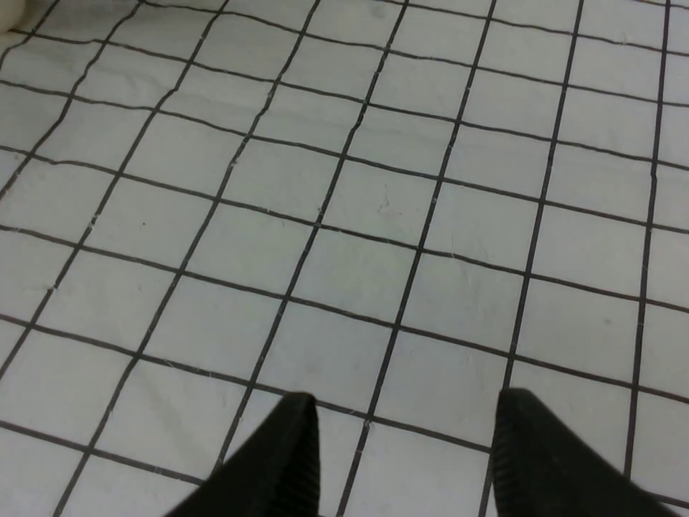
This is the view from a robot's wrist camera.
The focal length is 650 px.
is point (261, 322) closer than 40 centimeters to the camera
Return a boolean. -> True
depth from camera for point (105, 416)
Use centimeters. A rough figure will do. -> Estimated at 26 centimeters.
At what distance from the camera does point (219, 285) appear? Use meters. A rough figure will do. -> It's roughly 0.29 meters from the lens.
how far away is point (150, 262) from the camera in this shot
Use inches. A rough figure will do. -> Depth: 12 inches.
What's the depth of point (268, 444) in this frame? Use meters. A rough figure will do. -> I'd estimate 0.10 meters.
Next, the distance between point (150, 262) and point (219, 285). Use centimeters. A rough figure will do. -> Estimated: 3 centimeters.
